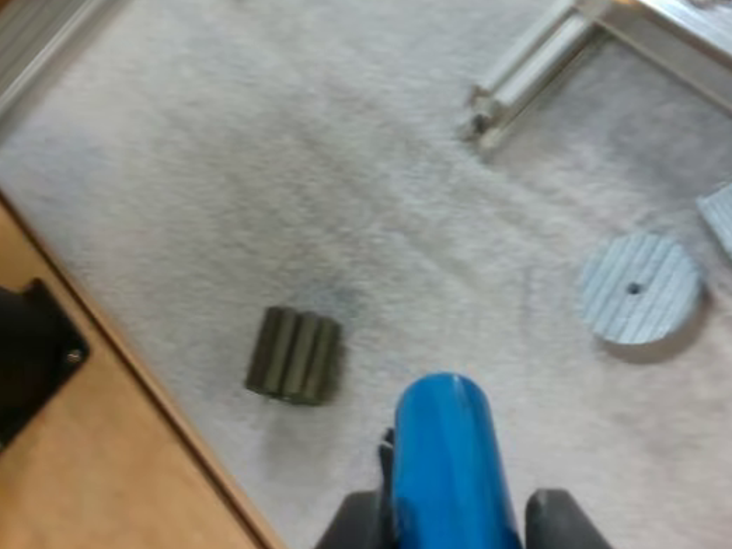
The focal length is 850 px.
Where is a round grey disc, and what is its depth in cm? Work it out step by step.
Location: (642, 282)
Opposite edges: (582, 289), (703, 289)
Size in the image = 703 − 582 = 121 px
Actual size ≈ 4.8 cm
Distance from the camera = focal length × actual size / size in the image = 850 × 4.8 / 121 = 33.7 cm
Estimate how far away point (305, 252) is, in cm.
46.7
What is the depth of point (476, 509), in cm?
10.5
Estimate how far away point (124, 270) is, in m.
0.518
